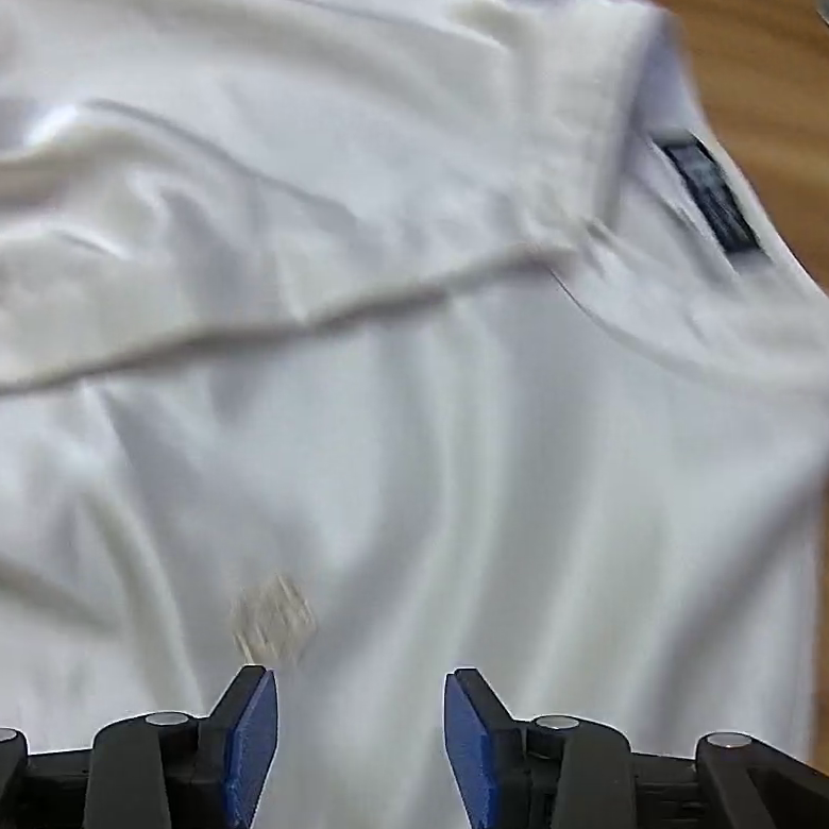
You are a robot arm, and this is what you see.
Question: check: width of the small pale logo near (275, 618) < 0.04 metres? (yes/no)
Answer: Yes

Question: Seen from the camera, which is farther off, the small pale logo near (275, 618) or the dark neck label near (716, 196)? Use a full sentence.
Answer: Given the small pale logo near (275, 618) and the dark neck label near (716, 196), the farther one from the lens is the dark neck label.

